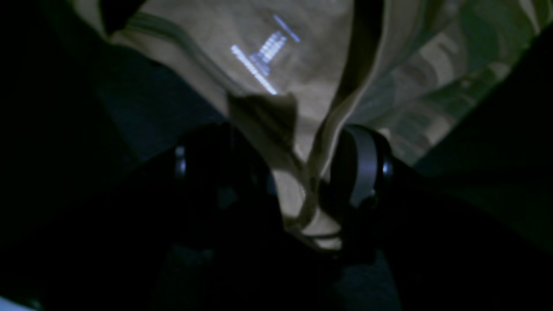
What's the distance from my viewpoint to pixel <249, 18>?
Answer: Depth: 0.132 m.
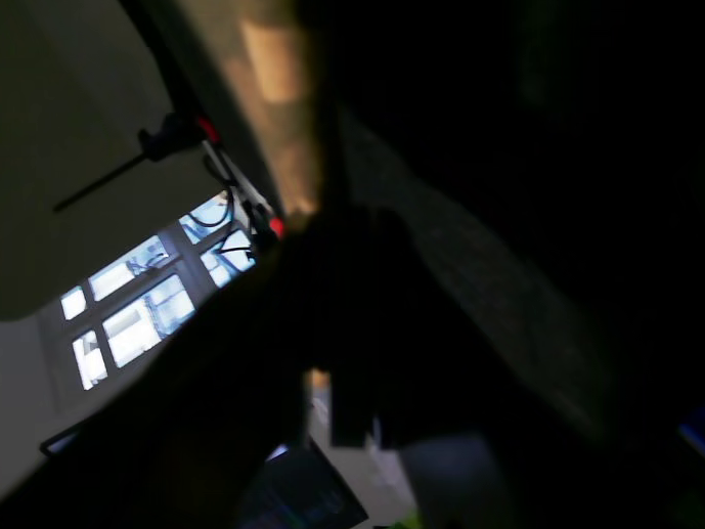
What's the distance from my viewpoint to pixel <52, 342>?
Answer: Depth: 2.806 m.
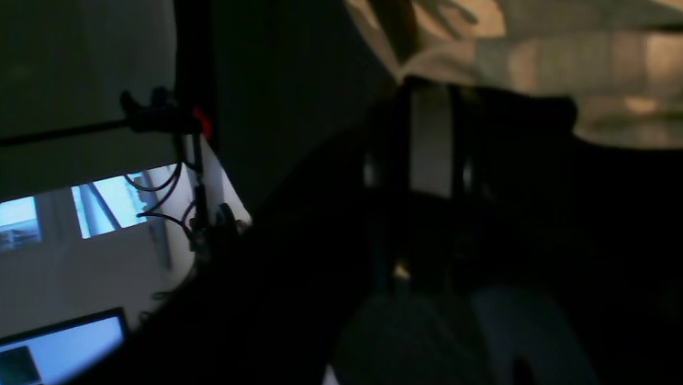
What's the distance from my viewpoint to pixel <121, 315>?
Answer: Depth: 0.936 m.
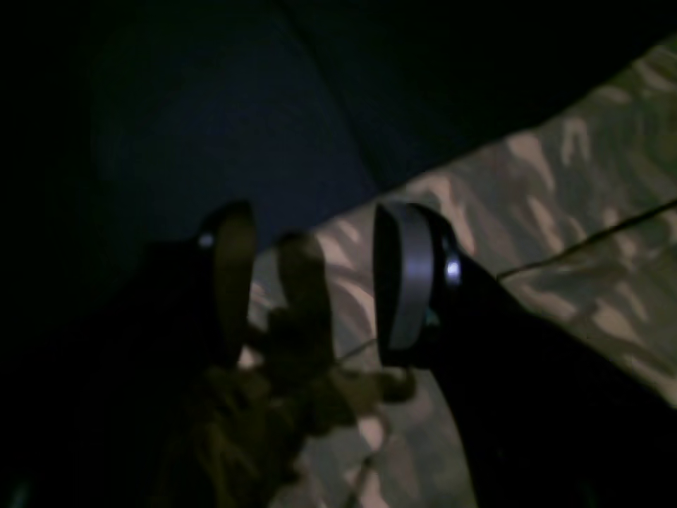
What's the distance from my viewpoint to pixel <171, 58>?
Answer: Depth: 0.231 m.
